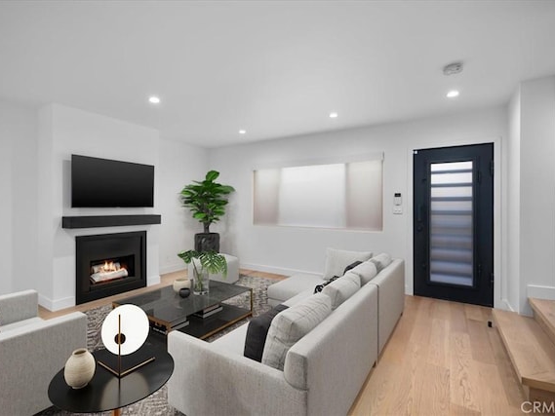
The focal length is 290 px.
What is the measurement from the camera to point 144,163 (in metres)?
4.63

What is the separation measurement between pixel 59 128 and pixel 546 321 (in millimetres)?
5475

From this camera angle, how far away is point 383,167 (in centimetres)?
462

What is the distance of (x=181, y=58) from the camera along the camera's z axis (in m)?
2.56

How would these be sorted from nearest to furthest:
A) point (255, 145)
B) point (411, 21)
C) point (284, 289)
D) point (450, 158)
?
point (411, 21)
point (284, 289)
point (450, 158)
point (255, 145)

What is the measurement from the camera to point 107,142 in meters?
4.12

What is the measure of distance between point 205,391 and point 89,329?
6.95 feet

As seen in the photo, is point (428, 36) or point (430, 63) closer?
point (428, 36)

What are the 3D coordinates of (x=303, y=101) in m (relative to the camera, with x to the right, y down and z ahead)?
(0.32, -1.31, 3.64)

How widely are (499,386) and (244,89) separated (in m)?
3.44

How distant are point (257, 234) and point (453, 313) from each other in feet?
11.3

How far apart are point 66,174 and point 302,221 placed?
370 cm

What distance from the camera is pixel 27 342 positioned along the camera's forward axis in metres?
1.66

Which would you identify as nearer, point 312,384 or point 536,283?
point 312,384

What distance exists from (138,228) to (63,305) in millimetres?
1387

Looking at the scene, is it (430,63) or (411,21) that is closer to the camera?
(411,21)

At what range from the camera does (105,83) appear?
9.88 ft

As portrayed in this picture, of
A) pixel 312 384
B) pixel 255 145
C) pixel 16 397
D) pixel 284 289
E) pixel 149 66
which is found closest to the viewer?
pixel 312 384

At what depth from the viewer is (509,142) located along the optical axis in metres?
3.70

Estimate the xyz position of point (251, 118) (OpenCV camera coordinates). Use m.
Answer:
(-0.39, -1.31, 4.27)

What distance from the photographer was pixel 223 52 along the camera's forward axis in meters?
2.45

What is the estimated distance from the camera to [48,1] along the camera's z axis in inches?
71.6

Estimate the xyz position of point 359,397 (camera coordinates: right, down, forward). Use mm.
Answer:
(562, 1307, 2047)
